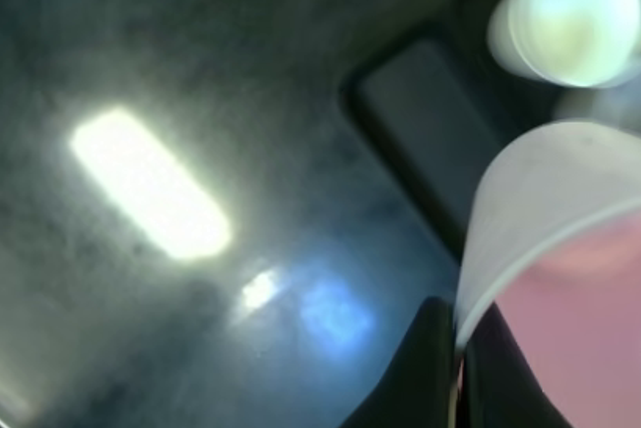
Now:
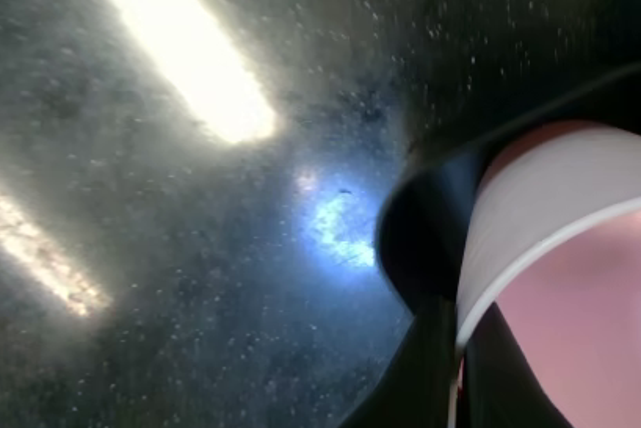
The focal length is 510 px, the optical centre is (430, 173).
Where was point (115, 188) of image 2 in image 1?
[199, 125]
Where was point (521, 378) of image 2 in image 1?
on the gripper
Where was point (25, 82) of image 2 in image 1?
[159, 77]
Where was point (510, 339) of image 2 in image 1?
on the gripper
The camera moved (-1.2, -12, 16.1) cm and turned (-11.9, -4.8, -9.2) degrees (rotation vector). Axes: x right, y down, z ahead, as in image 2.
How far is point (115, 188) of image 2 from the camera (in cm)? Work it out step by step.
Same point in image 1: (199, 125)
Lens distortion: small
Corrected for the turn = (199, 125) rotated by (11.9, 4.8, 9.2) degrees = (258, -16)
Disparity in y = -16 - 188 = -204 px
Pixels from centre = -16 - 173 = -189 px
Depth = (focal length * move down - pixels from centre * move ahead) / disparity = (510 * (-12) - (-189) * 16.1) / (-204) = (-6120 - (-3042.9)) / (-204) = -3077.1 / (-204) = 15.1 cm
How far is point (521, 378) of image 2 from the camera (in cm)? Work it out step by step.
Same point in image 1: it moves with the camera, so can't triangulate
Estimated depth ≈ 7.1 cm
